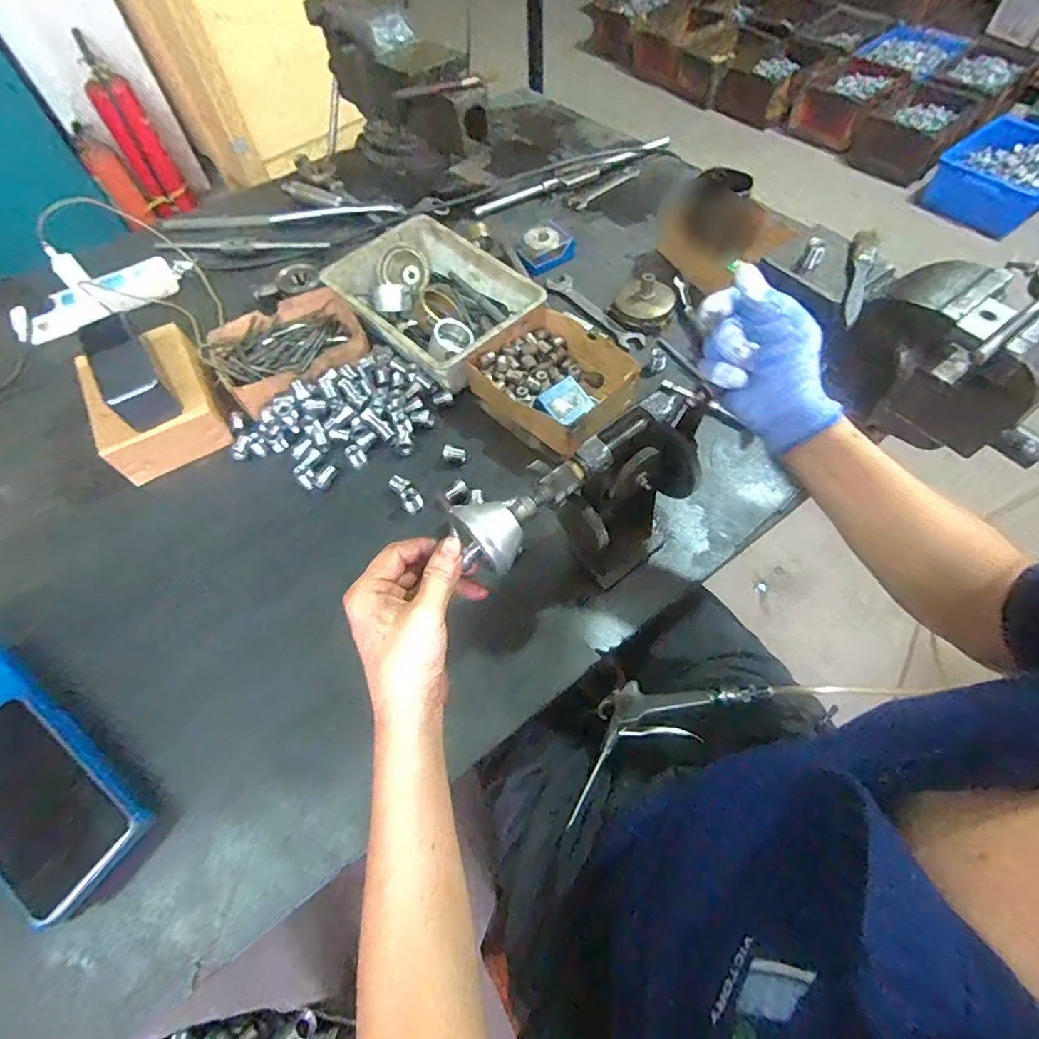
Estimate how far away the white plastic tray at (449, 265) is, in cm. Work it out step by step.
Edge pixels: (324, 268), (465, 387)
True span ≈ 23.4 cm
Apparent span = √((465 − 324)² + (387 − 268)²) = 185 px
Focal length ≈ 520 px
Depth = focal length × true span / apparent span = 520 × 23.4 / 185 = 65.8 cm
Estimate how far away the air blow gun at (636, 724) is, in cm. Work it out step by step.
Edge pixels: (567, 825), (777, 689)
True span ≈ 26.8 cm
Apparent span = √((777 − 567)² + (825 − 689)²) = 250 px
Depth = focal length × true span / apparent span = 520 × 26.8 / 250 = 55.7 cm
